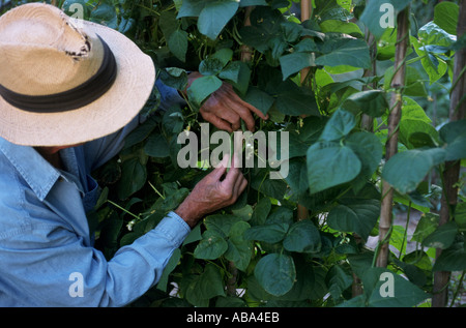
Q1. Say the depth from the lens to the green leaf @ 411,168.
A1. The green leaf @ 411,168 sits about 146 centimeters away.

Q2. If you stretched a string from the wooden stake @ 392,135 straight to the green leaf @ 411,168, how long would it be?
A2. Approximately 16 centimeters.

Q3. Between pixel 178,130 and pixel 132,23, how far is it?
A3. Roughly 33 centimeters.

